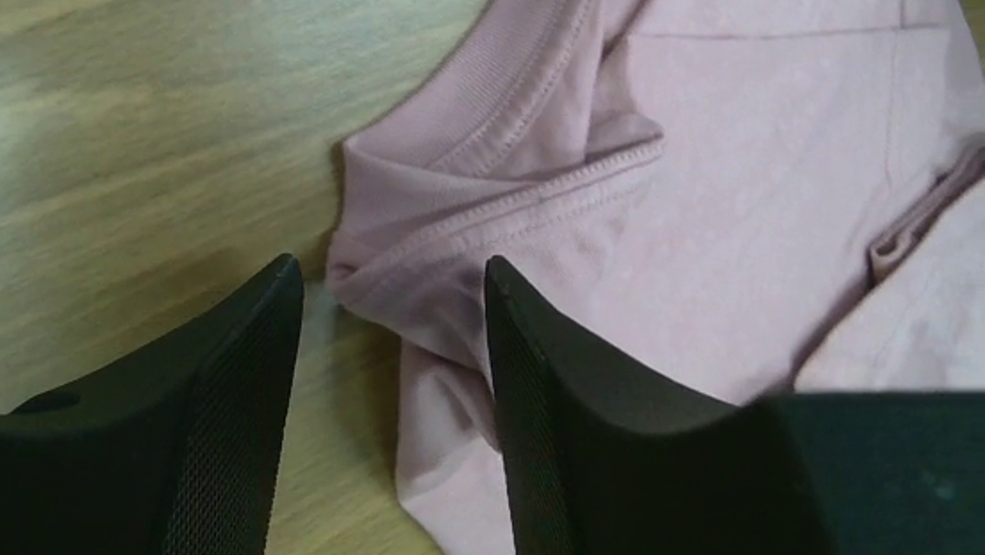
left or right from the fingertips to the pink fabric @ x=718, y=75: Right.
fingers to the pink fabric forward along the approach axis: 9 cm.
